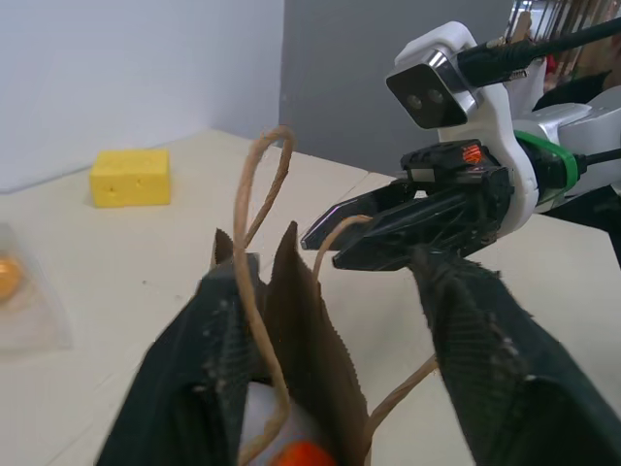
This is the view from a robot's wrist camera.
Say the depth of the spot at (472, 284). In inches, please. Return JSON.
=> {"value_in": 3.0}
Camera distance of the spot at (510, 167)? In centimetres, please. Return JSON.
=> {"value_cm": 19.1}
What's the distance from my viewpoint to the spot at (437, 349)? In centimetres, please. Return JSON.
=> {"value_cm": 8.6}
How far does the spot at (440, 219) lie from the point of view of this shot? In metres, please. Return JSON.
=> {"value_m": 0.179}
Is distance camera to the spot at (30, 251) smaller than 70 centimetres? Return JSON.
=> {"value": true}
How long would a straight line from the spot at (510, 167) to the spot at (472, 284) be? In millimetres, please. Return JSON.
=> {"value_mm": 142}
